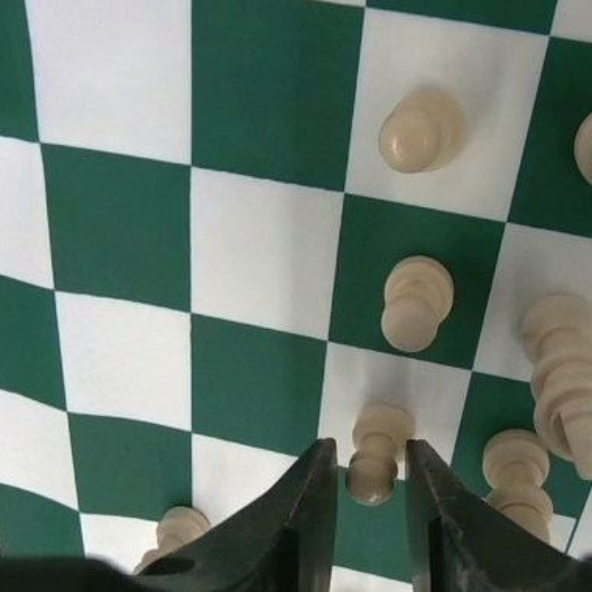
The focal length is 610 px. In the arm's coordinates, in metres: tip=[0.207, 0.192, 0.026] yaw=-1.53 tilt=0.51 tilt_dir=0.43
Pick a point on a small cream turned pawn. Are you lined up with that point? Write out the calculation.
Small cream turned pawn: pixel (380, 427)
Going straight down, the gripper lands at: (366, 458)
Error right in the image ≈ 0.002 m
Error up in the image ≈ 0.004 m
Image right, in the arm's axes = (cos(yaw), sin(yaw)) = (cos(-1.53), sin(-1.53)) = (0.041, -0.999)
Image up, in the arm's axes = (-sin(yaw), cos(yaw)) = (0.999, 0.041)
Move = error right × image right + error up × image up = 0.002 × (0.041, -0.999) + 0.004 × (0.999, 0.041) = (0.004, -0.002) m
New position = tip + move = (0.207, 0.192) + (0.004, -0.002) = (0.211, 0.190) m
Length of the move = √(0.004² + (-0.002)²) = 0.004 m
Lined up (within 0.02 m)? 0.004 < 0.02, so yes
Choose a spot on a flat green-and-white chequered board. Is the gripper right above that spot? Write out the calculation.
Flat green-and-white chequered board: pixel (120, 203)
Going straight down, the gripper lands at: (366, 458)
Error right in the image ≈ -0.064 m
Error up in the image ≈ 0.058 m
Image right, in the arm's axes = (cos(yaw), sin(yaw)) = (cos(-1.53), sin(-1.53)) = (0.041, -0.999)
Image up, in the arm's axes = (-sin(yaw), cos(yaw)) = (0.999, 0.041)
Move = error right × image right + error up × image up = -0.064 × (0.041, -0.999) + 0.058 × (0.999, 0.041) = (0.055, 0.066) m
New position = tip + move = (0.207, 0.192) + (0.055, 0.066) = (0.262, 0.258) m
Length of the move = √(0.055² + 0.066²) = 0.086 m
Lined up (within 0.02 m)? 0.086 ≥ 0.02, so no
